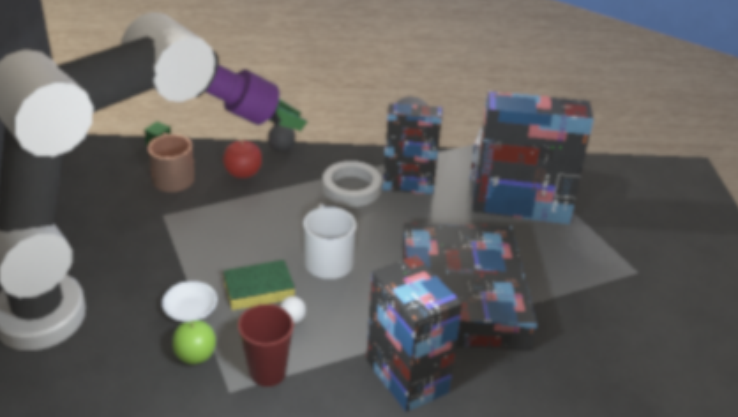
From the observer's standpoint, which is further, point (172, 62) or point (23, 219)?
point (172, 62)

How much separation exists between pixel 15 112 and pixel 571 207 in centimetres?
91.6

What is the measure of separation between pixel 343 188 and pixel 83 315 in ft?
1.72

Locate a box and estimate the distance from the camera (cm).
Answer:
(479,281), 122.8 cm

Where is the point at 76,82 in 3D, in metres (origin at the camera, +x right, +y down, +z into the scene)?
(-0.385, -0.165, 1.001)

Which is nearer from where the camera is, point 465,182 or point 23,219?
point 23,219

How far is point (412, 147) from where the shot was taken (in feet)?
4.65

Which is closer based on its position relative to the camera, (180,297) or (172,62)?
(172,62)

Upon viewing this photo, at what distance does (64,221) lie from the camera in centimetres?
136.1

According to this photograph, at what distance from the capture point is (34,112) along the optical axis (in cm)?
93.7

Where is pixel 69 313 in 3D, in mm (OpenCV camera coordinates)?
(-441, 157, 1148)

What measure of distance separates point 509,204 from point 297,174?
0.39 metres

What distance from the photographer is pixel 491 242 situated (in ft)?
4.26

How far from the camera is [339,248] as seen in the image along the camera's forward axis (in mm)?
1257

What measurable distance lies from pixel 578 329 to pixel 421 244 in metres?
0.25

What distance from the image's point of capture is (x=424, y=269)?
42.16 inches

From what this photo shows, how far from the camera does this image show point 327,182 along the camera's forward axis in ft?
4.76

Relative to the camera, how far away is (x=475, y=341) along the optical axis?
1191mm

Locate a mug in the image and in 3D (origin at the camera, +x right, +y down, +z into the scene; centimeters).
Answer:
(329, 251), at (-6.4, 6.6, 125.6)
